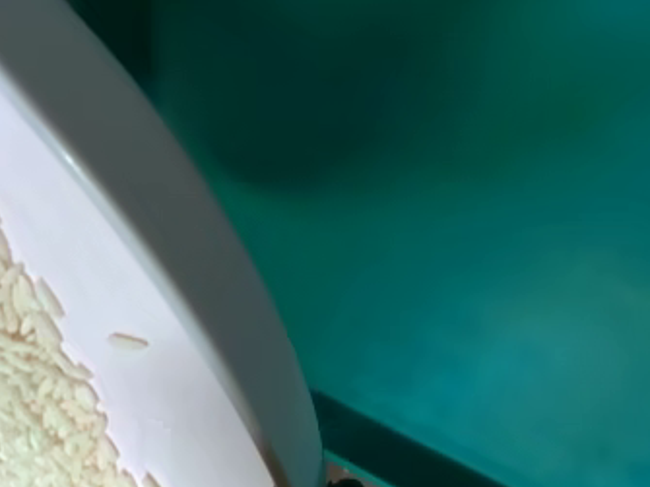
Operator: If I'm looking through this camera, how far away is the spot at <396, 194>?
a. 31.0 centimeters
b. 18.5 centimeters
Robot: b
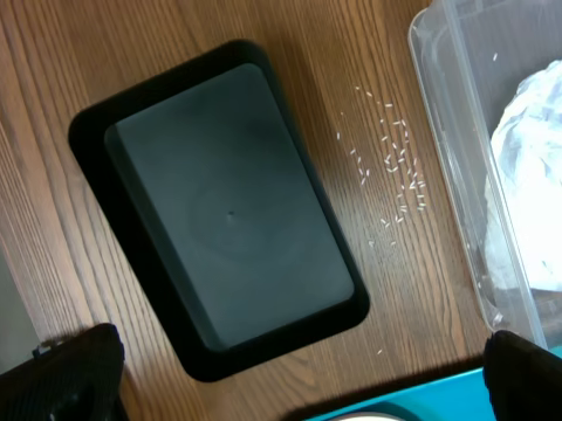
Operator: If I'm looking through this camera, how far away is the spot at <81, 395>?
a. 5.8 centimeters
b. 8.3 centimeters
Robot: b
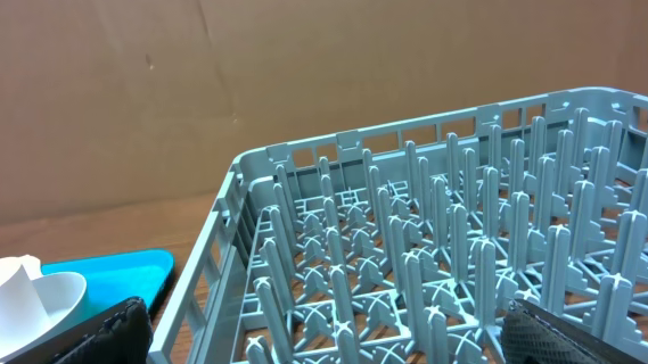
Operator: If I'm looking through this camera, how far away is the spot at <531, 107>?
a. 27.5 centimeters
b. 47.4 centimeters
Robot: b
